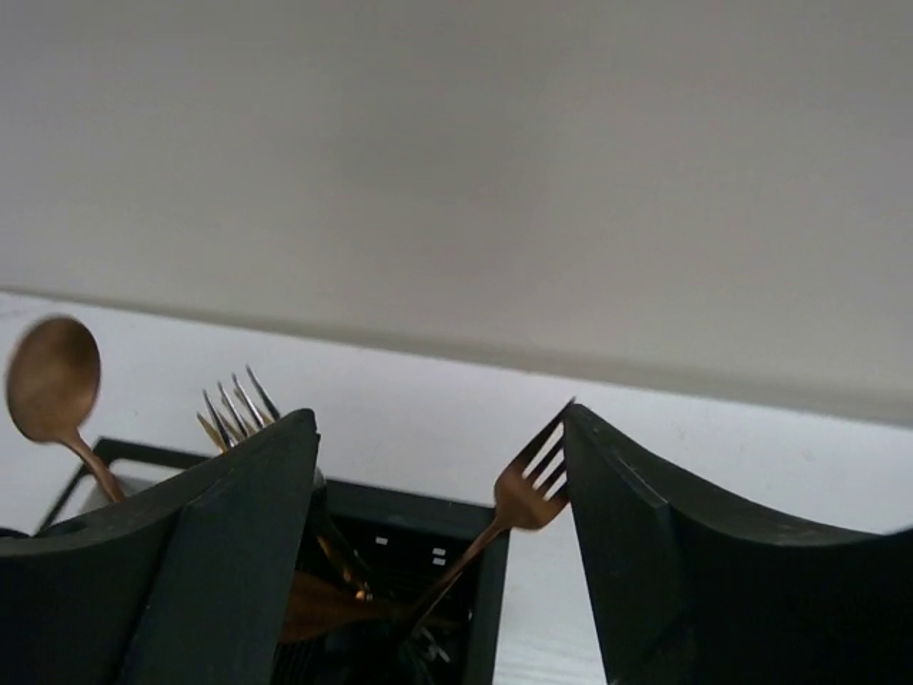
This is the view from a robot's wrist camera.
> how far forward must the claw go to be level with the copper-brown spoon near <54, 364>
5.7 cm
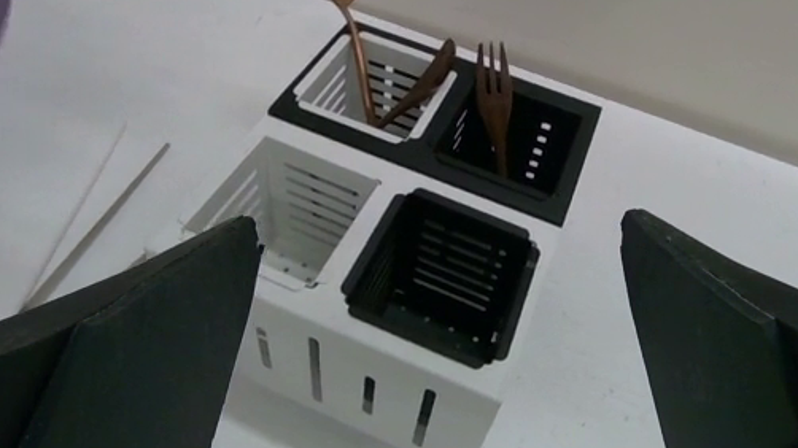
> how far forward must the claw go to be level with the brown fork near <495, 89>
21.3 cm
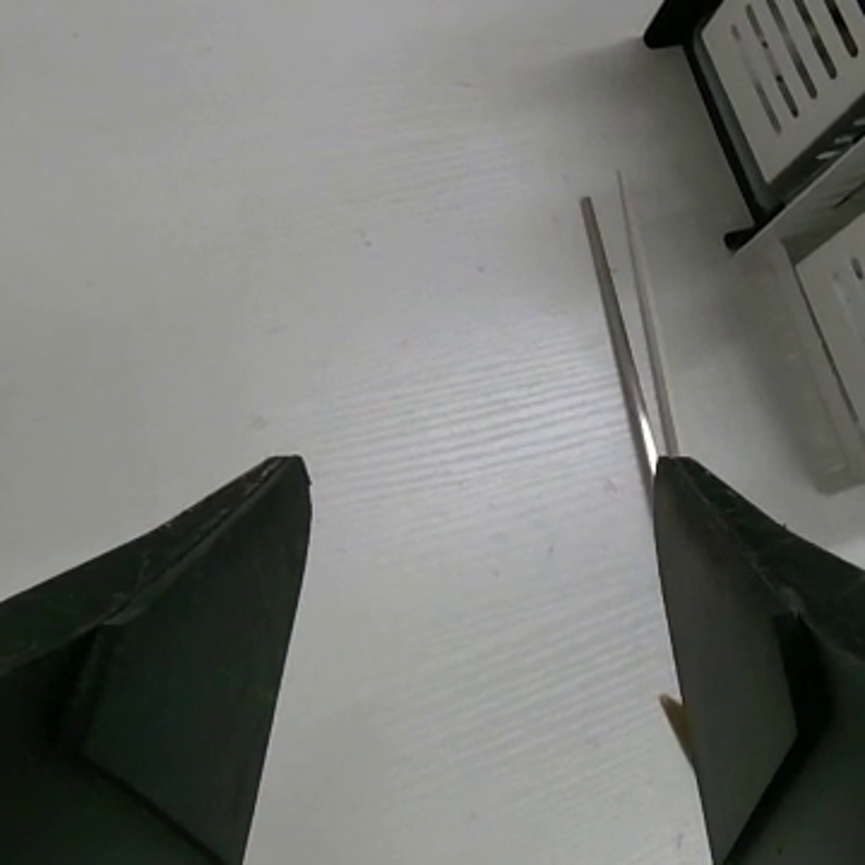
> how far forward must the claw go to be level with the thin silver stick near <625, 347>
16.4 cm
